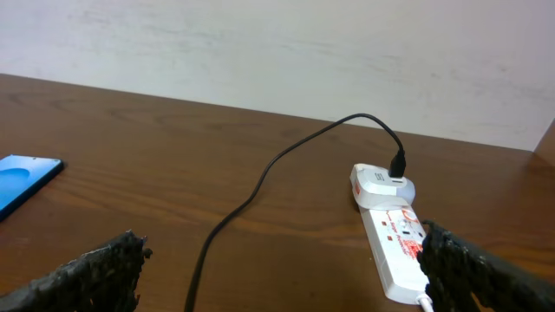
Q1. My fingers vs the phone: how far apart, left to right, in cm? Spell it out.
A1. left: thirty-one centimetres

Q2. How far must you still advance to be level with the phone, in cm? Spell it out.
A2. twenty-three centimetres

